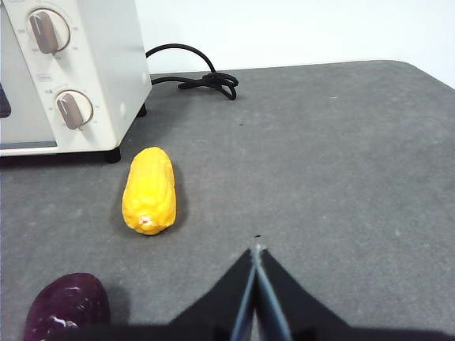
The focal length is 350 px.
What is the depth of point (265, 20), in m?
0.71
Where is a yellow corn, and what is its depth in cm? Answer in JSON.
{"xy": [149, 192], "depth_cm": 30.5}
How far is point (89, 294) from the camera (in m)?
0.22
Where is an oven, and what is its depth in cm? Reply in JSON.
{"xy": [70, 76], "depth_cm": 34.8}
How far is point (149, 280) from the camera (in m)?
0.28
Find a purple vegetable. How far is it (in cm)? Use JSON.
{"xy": [62, 307], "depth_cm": 20.4}
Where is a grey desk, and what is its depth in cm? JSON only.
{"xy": [355, 157], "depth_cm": 42.9}
